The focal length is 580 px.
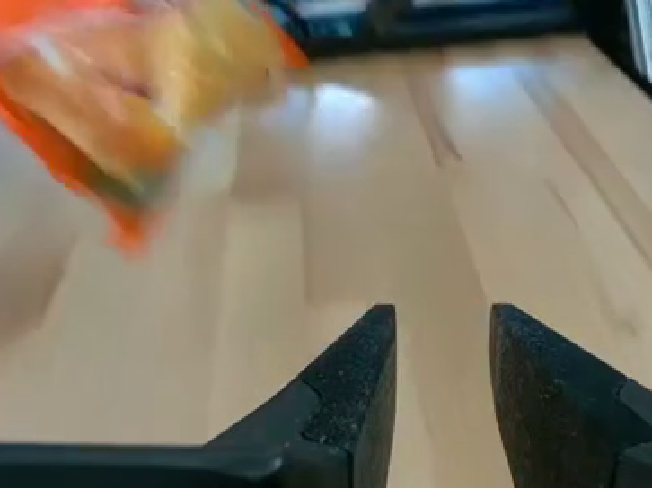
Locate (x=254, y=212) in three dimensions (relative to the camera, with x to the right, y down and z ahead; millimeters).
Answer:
(-45, -21, 384)

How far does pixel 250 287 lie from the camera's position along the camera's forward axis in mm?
333

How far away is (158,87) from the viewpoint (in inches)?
6.92

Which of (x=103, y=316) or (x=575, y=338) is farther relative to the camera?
(x=103, y=316)

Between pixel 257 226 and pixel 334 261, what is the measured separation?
0.061 meters

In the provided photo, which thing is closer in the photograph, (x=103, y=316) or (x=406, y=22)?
(x=103, y=316)

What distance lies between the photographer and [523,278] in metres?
0.313

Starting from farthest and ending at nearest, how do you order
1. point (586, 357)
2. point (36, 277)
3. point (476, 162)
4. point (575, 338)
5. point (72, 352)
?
point (476, 162) → point (36, 277) → point (72, 352) → point (575, 338) → point (586, 357)

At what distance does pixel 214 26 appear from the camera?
19.6 centimetres

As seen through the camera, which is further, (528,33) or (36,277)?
(528,33)

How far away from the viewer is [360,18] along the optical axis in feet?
1.770

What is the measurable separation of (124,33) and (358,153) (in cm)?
27.0

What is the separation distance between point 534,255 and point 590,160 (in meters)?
0.111

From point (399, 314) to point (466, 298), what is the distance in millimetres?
37

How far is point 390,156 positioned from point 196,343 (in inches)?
7.66

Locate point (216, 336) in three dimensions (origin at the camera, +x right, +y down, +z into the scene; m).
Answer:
(-0.055, 0.047, 0.309)

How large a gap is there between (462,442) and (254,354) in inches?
4.35

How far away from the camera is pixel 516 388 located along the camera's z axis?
8.5 cm

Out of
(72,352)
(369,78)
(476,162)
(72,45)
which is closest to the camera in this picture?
(72,45)

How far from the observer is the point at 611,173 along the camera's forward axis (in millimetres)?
375

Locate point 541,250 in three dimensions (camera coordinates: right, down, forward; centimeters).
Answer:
(12.6, 0.4, 32.8)

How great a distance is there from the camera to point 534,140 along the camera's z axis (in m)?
0.415

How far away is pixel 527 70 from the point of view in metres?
0.500
